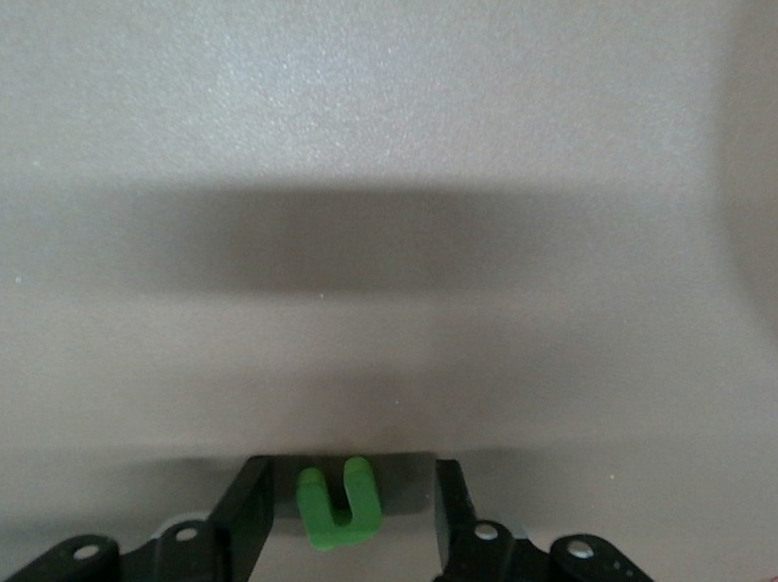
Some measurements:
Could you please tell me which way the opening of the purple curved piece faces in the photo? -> The curved piece is actually green, and its opening faces the top of the photo.
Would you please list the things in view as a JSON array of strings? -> ["green U-shaped piece", "black gripper fingers", "plain greyish surface"]
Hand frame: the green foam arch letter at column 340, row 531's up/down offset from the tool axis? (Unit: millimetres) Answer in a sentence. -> In end-effector coordinates, the vertical delta from the gripper's pointing axis to the green foam arch letter at column 340, row 531 is 5 mm down.
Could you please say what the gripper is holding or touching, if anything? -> The gripper doesn't appear to be holding anything; a green U-shaped piece lies between its open fingers.
